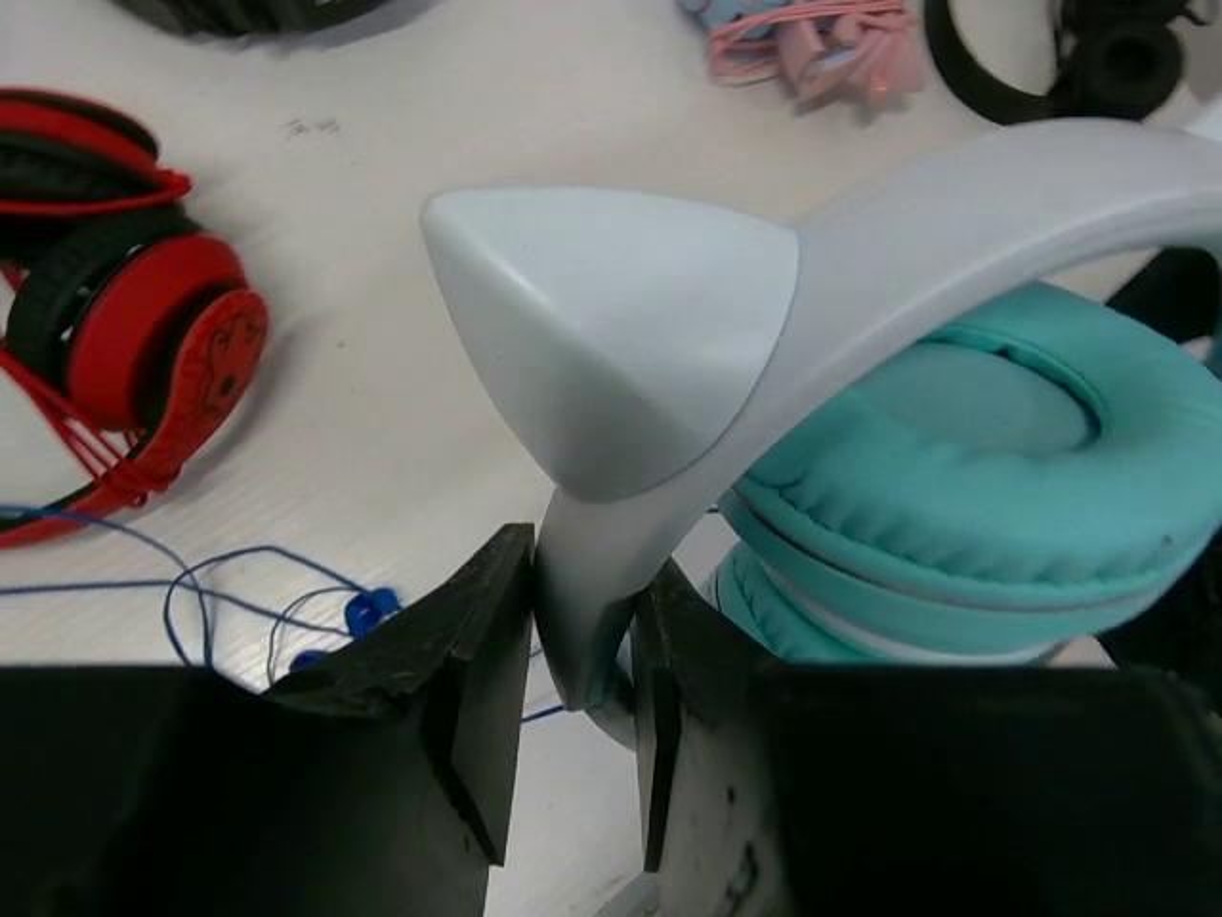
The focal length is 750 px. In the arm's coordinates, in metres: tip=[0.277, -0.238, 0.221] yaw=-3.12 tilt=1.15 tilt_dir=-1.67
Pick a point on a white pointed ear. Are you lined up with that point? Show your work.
White pointed ear: pixel (617, 316)
Where the gripper would land, going straight down: (580, 549)
Gap right in the picture ≈ -0.010 m (measured in the arm's xy plane; from this camera angle, the point appears right of the landing spot)
Gap up in the picture ≈ 0.021 m
Picture right, in the arm's axes = (cos(yaw), sin(yaw)) = (cos(-3.12), sin(-3.12)) = (-1.000, -0.022)
Picture up, in the arm's axes = (-sin(yaw), cos(yaw)) = (0.022, -1.000)
Move = gap right × picture right + gap up × picture up = -0.010 × (-1.000, -0.022) + 0.021 × (0.022, -1.000) = (0.010, -0.021) m
Target = tip + move = (0.277, -0.238) + (0.010, -0.021) = (0.287, -0.259) m
Length of the move = √(0.010² + (-0.021)²) = 0.023 m
Lined up (within 0.02 m)? 0.023 ≥ 0.02, so no
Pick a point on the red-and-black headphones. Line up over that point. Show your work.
Red-and-black headphones: pixel (138, 323)
Where the gripper would land, going straight down: (580, 549)
Gap right in the picture ≈ -0.131 m
Gap up in the picture ≈ 0.090 m
Picture right, in the arm's axes = (cos(yaw), sin(yaw)) = (cos(-3.12), sin(-3.12)) = (-1.000, -0.022)
Picture up, in the arm's axes = (-sin(yaw), cos(yaw)) = (0.022, -1.000)
Move = gap right × picture right + gap up × picture up = -0.131 × (-1.000, -0.022) + 0.090 × (0.022, -1.000) = (0.133, -0.087) m
Target = tip + move = (0.277, -0.238) + (0.133, -0.087) = (0.410, -0.325) m
Length of the move = √(0.133² + (-0.087)²) = 0.159 m
Lined up before the move (within 0.02 m)? 0.159 ≥ 0.02, so no
